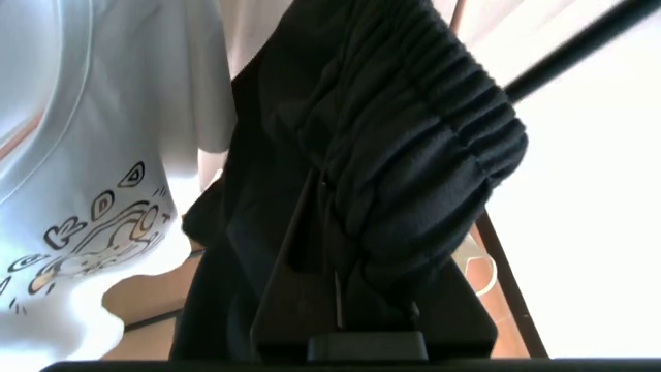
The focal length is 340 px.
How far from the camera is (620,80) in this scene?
3.296 ft

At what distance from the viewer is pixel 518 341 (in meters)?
1.454

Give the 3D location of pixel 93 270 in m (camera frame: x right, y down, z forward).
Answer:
(-0.299, 0.111, 0.425)

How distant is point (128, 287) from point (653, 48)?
1659mm

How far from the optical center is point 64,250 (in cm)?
31.4

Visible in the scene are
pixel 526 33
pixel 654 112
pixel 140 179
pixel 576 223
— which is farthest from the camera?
pixel 576 223

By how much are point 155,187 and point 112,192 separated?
0.078 meters

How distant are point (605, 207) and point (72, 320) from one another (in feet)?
4.640

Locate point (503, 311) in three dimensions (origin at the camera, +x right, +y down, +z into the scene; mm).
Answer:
(785, 569, 1477)

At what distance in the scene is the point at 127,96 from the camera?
0.879ft

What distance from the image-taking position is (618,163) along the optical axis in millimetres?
1040

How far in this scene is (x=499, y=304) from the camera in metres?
1.482

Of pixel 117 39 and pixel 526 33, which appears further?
pixel 526 33

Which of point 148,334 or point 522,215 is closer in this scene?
point 148,334

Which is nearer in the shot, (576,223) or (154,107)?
(154,107)

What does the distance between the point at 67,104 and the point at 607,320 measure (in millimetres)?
1552

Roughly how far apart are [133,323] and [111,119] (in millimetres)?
928

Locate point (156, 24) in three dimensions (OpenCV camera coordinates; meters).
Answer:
(-0.126, -0.118, 0.246)

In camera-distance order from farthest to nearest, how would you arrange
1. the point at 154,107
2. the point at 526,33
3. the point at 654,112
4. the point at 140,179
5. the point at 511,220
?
the point at 511,220, the point at 654,112, the point at 526,33, the point at 140,179, the point at 154,107

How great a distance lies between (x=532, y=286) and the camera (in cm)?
135.7

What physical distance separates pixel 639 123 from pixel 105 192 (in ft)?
4.347

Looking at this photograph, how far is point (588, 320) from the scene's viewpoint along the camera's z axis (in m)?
1.193

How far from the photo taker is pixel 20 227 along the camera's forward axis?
24.1 cm
